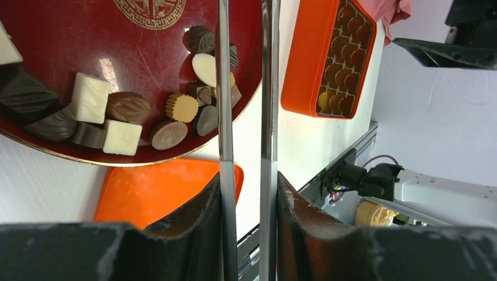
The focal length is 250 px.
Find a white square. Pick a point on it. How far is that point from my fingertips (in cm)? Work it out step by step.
Where the fingertips would meet: at (249, 173), depth ≈ 14.9 cm
White square: at (123, 133), depth ≈ 20.8 cm
Forward = object depth - fingertip depth = 20.8 - 14.9 = 5.9 cm
Right of the fingertips ≈ -10.4 cm
Down from the fingertips ≈ -2.5 cm
Total distance = √(forward² + right² + down²) = √(5.9² + (-10.4)² + (-2.5)²) = 12.2 cm
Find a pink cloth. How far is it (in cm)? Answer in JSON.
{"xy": [397, 12], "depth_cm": 63.8}
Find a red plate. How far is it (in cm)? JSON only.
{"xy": [108, 39], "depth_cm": 19.4}
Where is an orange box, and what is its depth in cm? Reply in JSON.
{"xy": [335, 26], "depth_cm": 37.2}
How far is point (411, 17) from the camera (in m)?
0.71
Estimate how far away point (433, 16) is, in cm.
67.5
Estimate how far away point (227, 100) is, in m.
0.11
